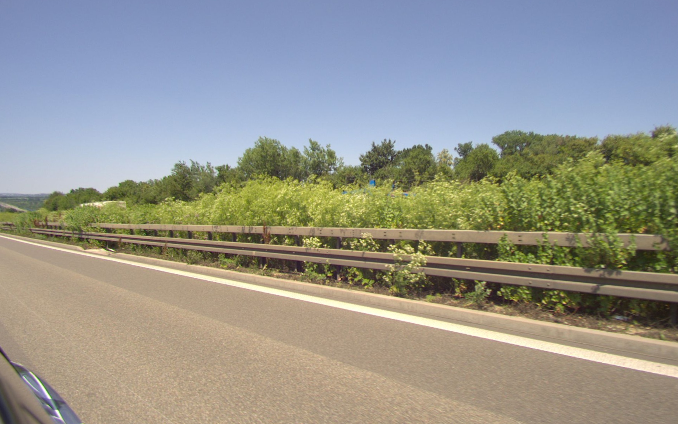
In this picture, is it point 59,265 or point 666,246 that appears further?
point 59,265

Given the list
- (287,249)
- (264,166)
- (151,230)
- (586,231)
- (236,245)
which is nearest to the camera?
(586,231)

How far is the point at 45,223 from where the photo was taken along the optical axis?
2680 cm

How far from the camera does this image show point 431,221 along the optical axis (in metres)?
6.50

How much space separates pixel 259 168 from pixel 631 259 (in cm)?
5107

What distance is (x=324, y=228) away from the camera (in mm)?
7794

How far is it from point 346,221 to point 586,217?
4056mm

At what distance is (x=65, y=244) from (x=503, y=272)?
22394 millimetres

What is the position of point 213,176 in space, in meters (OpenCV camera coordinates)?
(-21.60, -5.95, 63.63)

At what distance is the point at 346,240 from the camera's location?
799 centimetres

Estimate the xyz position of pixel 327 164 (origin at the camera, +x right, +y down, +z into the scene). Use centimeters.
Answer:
(-136, -570, 4517)

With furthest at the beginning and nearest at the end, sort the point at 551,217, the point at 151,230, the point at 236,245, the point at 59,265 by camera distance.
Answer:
the point at 151,230 > the point at 59,265 > the point at 236,245 > the point at 551,217

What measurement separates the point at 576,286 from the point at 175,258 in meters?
10.6

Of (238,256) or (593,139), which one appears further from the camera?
(593,139)

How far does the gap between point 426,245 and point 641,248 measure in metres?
2.94

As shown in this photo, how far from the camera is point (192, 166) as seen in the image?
222ft

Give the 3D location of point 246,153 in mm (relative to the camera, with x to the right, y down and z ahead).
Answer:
(-14054, -8652, 55951)

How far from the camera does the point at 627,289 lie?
4.25 m

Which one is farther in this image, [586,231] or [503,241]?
[503,241]

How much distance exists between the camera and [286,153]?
162ft

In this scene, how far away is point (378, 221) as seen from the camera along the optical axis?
7.97 m

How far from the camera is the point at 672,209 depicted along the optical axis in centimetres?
436

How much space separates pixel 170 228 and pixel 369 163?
28.1m
